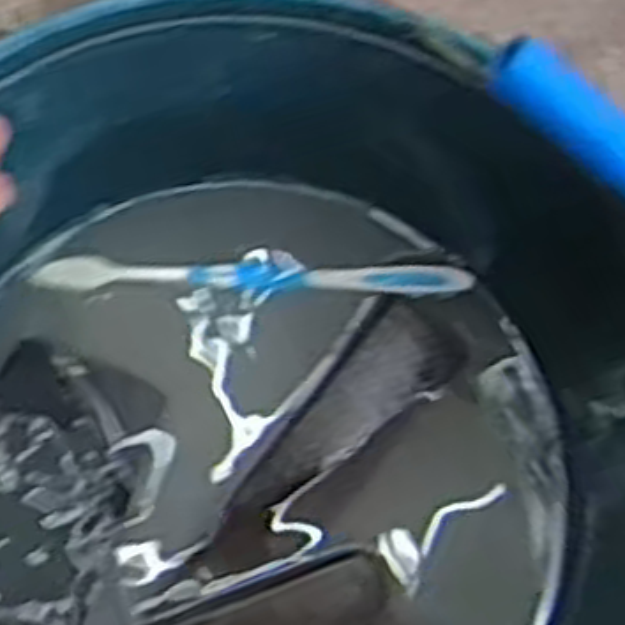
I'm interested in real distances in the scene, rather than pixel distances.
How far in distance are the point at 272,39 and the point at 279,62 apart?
0.051ft

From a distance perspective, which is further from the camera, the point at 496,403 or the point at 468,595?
the point at 468,595

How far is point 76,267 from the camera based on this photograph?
55.9 centimetres

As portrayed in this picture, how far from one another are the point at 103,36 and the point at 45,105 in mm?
49

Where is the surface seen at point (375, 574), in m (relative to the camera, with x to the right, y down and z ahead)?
(0.026, 0.107, 0.536)

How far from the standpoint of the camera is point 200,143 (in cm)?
53.0

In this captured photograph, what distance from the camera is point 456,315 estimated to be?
57.5 cm

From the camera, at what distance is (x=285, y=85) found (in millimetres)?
480

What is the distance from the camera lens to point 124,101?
1.588 feet

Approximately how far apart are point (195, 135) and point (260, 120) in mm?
29

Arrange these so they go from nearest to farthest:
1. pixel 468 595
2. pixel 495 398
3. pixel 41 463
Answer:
1. pixel 41 463
2. pixel 495 398
3. pixel 468 595

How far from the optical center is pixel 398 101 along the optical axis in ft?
1.581

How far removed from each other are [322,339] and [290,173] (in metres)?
0.073

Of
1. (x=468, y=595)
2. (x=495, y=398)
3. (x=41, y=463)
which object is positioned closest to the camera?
(x=41, y=463)

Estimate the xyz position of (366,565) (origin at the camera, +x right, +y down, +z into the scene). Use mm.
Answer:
(22, 103, 535)

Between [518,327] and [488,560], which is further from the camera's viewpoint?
[488,560]

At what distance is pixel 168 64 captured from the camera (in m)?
0.468

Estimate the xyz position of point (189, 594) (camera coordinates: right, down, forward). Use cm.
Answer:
(-5.0, 11.4, 53.0)

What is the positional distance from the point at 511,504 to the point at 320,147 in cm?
19.5

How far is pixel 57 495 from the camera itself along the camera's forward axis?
0.518 metres

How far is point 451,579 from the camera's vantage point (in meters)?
0.650

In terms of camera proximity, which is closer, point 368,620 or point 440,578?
point 368,620

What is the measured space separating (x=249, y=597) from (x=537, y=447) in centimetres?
14.3
